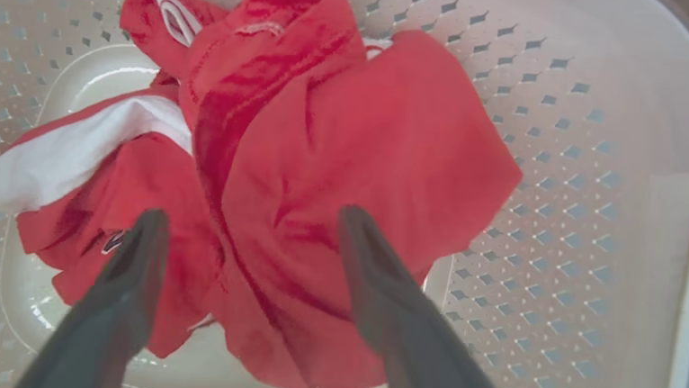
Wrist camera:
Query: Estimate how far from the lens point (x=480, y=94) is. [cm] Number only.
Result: 22.8
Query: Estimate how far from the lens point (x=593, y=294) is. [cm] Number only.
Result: 20.6
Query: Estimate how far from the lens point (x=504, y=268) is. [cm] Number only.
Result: 25.5
